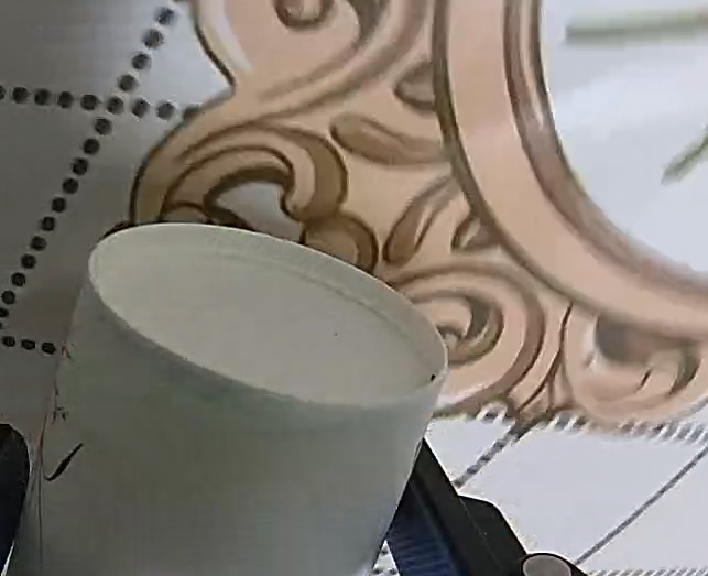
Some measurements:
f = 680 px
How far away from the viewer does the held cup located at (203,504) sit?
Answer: Approximately 7.3 centimetres.
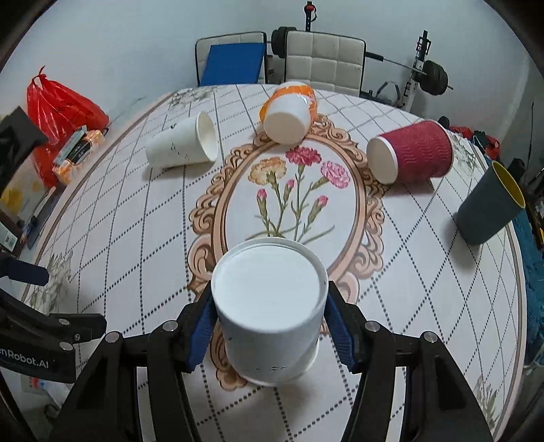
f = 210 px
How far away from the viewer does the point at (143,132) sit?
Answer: Approximately 26.4 centimetres.
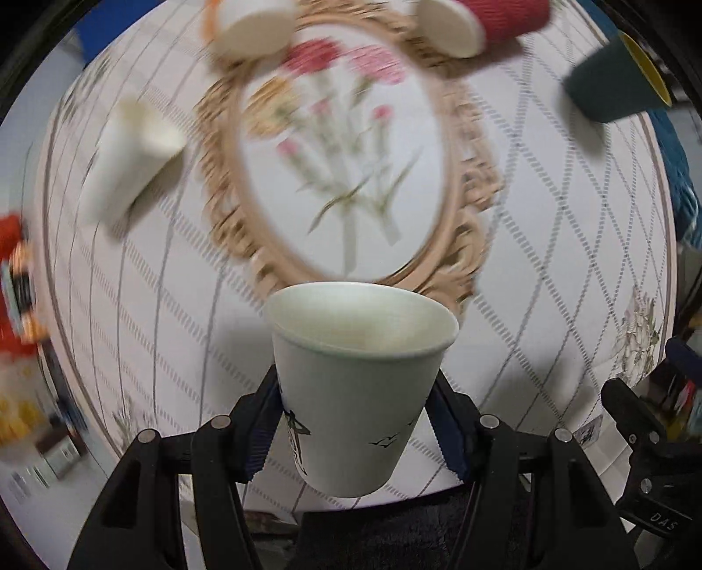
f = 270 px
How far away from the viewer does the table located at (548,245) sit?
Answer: Approximately 16.8 centimetres.
